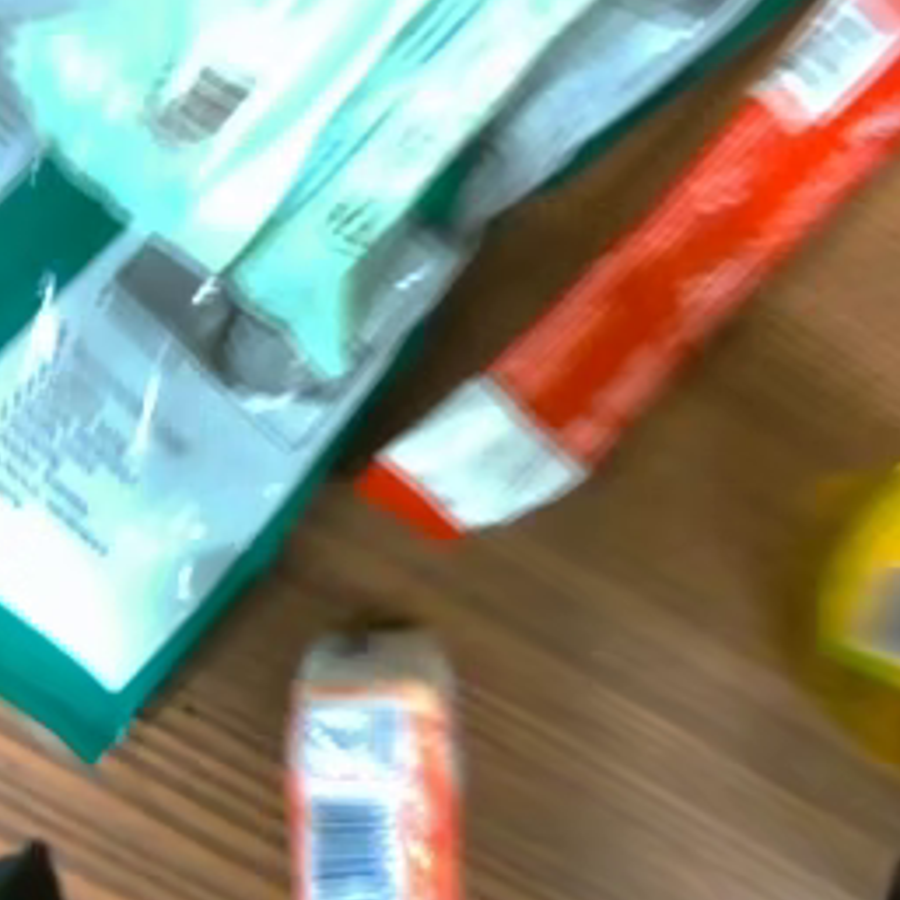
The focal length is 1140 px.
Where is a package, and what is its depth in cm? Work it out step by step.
Location: (866, 78)
Opposite edges: (630, 233), (721, 321)
Apparent size = √((721 − 630)² + (321 − 233)²) = 127 px
Physical size ≈ 2.5 cm
Depth = focal length × physical size ÷ apparent size = 1140 × 2.5 ÷ 127 = 22.4 cm
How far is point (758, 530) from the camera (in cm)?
24.3
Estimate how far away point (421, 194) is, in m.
0.199
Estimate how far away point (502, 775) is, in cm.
24.0
